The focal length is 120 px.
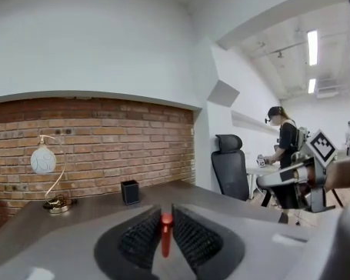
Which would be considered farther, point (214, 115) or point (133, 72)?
point (214, 115)

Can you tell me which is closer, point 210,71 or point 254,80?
point 210,71

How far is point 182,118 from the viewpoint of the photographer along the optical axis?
110.5cm

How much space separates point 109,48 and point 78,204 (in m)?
1.037

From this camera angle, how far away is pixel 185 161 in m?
1.085

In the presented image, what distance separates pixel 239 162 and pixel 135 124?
986mm

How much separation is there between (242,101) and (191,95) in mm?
1089

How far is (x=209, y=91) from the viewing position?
0.995m

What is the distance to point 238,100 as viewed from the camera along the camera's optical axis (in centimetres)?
153.5

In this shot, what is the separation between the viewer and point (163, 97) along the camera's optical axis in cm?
84.0

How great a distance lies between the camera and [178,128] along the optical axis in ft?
3.497

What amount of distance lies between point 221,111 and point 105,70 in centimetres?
106.0

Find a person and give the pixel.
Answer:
(289, 138)

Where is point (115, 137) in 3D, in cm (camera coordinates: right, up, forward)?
(-41.2, 2.4, 74.6)

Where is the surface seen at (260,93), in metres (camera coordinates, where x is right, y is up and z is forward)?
(2.023, 1.115, 2.382)

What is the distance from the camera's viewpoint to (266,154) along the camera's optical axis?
8.852ft

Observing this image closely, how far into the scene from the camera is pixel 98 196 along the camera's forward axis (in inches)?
23.84

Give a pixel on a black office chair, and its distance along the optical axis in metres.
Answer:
[229,169], 0.915 metres

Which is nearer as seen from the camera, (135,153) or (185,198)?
(185,198)
